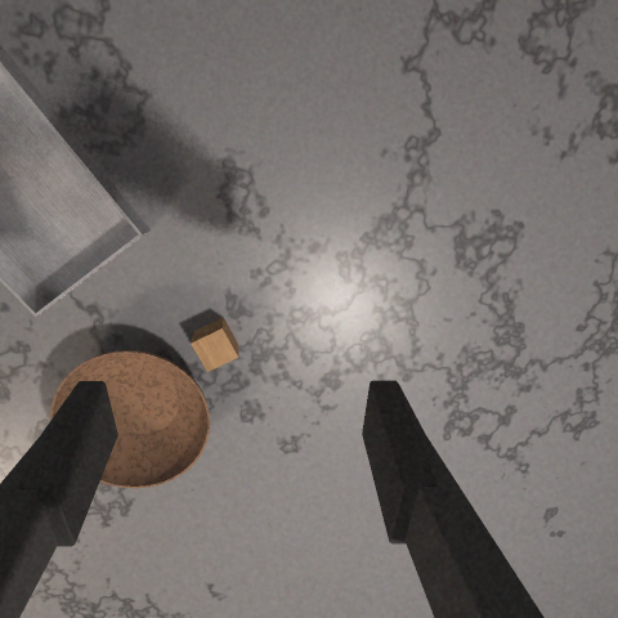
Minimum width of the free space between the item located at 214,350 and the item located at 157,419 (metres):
0.010
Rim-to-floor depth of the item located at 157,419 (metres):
0.028
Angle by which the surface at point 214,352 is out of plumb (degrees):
90
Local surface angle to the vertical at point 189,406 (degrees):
49
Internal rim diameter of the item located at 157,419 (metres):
0.100
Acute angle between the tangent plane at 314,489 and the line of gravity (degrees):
90
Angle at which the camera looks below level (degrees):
70
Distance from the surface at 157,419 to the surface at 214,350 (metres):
0.079
